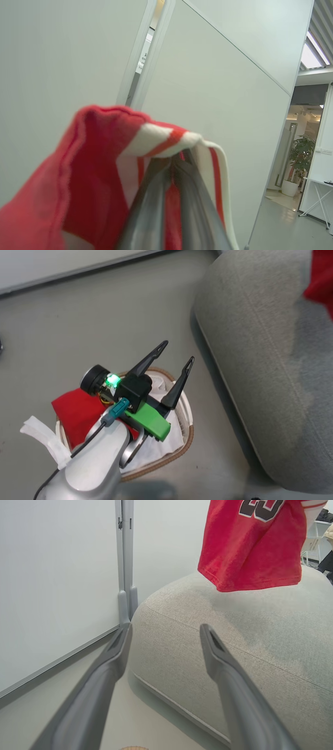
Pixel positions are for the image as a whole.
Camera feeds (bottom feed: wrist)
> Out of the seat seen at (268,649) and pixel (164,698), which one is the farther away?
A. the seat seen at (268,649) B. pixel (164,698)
B
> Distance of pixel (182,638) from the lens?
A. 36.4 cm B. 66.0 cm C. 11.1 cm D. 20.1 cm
A
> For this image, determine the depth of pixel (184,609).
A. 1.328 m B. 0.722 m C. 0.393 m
C
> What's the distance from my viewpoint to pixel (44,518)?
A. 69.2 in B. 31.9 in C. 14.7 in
C
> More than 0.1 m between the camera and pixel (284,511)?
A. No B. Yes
B
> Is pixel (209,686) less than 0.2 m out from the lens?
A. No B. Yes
A
